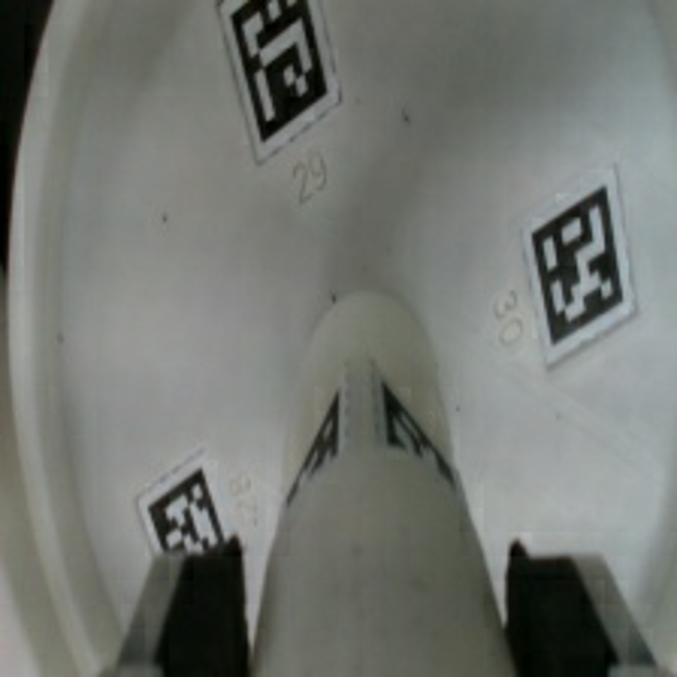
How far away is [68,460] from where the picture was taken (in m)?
0.145

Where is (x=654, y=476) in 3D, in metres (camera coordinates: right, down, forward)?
(0.091, 0.024, 0.140)

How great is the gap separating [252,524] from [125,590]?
0.044 m

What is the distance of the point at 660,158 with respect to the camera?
0.413 ft

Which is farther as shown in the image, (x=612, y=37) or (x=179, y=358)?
(x=179, y=358)

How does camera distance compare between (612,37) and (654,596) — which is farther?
(654,596)

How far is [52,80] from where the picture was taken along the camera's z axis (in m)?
0.118

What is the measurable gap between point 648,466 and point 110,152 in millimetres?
161

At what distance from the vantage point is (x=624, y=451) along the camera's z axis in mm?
140

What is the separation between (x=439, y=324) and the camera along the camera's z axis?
13.8 centimetres

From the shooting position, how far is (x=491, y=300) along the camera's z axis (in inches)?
5.34

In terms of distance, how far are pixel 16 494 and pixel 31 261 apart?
0.039 meters

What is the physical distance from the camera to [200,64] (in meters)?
0.129

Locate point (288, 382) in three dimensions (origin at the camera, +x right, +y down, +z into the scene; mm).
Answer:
(-16, 8, 143)

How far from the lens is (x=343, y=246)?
13.5 centimetres

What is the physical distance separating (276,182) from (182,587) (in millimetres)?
74

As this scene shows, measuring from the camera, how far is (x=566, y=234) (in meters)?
0.131

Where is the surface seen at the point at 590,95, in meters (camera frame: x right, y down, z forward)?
(0.065, -0.035, 0.125)

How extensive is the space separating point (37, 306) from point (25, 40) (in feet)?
0.140

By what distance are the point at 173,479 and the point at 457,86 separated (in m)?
0.107

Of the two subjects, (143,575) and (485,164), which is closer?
(485,164)
